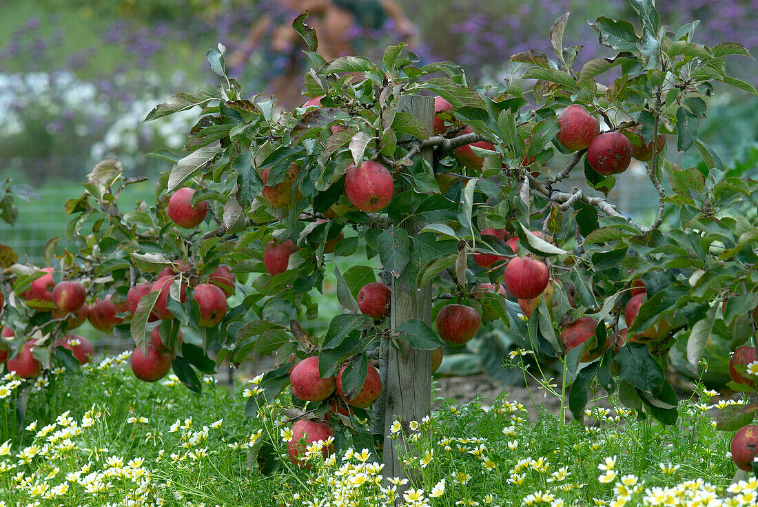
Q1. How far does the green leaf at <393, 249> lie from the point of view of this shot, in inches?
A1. Estimated at 57.9 in.

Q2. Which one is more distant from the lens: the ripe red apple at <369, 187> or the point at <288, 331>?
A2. The more distant is the point at <288, 331>.

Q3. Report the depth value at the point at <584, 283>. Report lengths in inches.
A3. Approximately 55.5 in.

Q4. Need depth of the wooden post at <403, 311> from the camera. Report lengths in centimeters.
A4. Its depth is about 159.1 cm.

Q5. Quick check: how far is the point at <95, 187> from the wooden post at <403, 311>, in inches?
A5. 26.3 in

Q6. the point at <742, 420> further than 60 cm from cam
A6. Yes.

